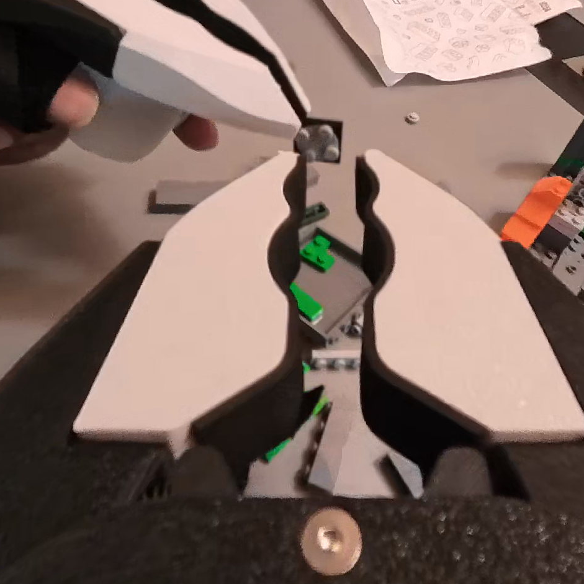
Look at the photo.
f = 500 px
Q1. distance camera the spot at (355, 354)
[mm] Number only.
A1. 219

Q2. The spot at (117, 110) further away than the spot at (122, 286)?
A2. yep

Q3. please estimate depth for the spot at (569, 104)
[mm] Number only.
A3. 357

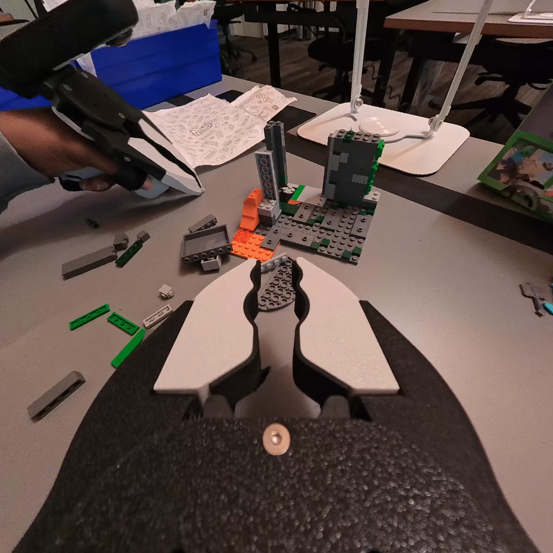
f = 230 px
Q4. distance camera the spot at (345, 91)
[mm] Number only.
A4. 1962

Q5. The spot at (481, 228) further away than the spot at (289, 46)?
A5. nope

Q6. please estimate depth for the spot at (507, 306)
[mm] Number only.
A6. 188

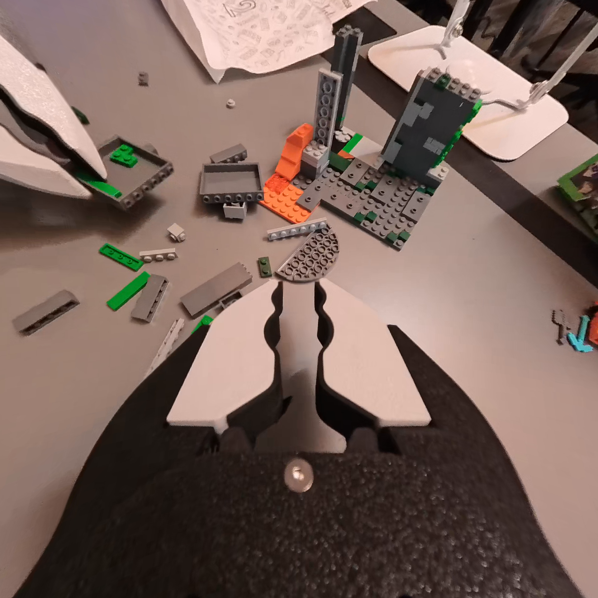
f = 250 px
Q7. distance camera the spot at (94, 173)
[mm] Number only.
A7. 163

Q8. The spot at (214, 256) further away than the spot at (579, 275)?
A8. nope

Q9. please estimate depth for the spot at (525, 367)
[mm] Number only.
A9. 187

